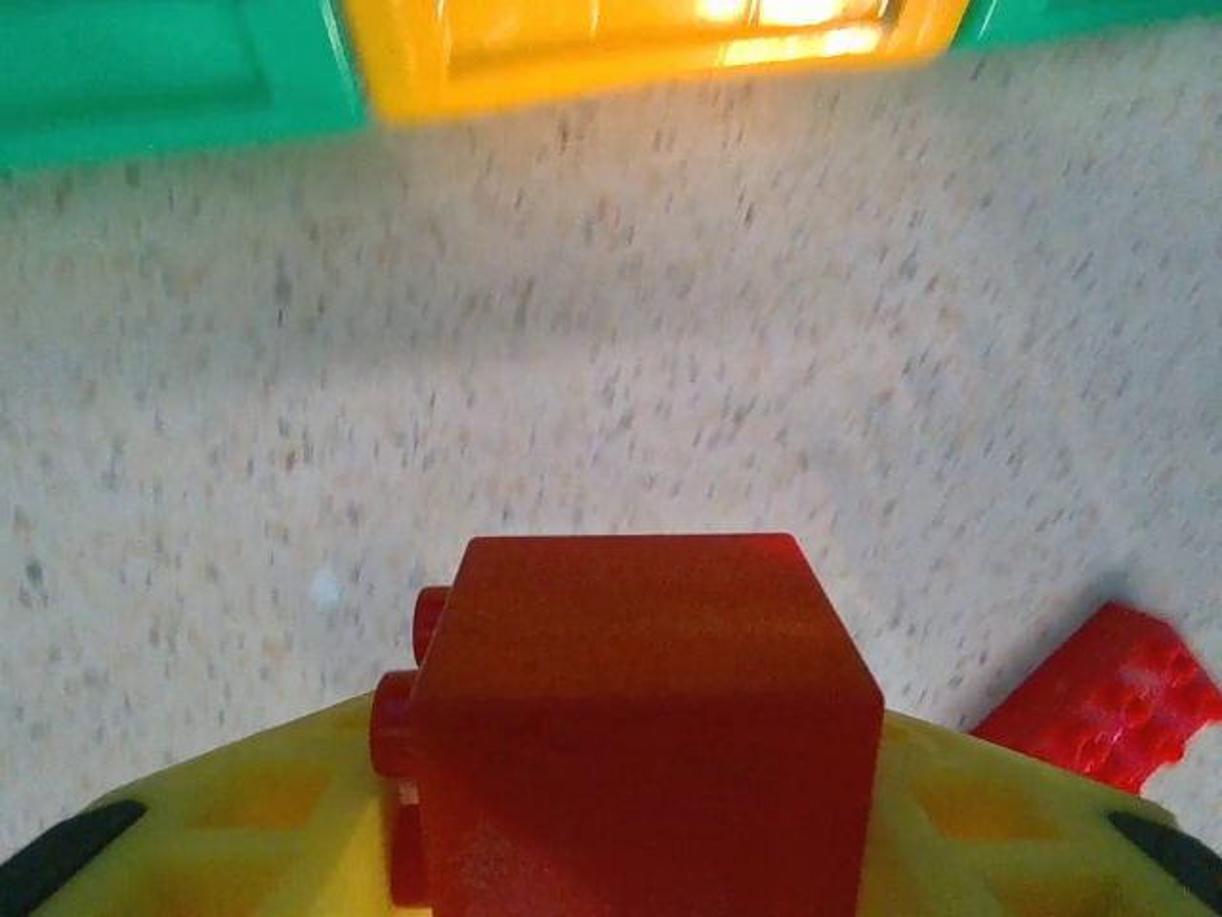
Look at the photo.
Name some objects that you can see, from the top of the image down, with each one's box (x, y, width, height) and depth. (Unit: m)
1. green plastic bin: [0, 0, 365, 168]; 0.126 m
2. yellow plastic bin: [346, 0, 620, 122]; 0.133 m

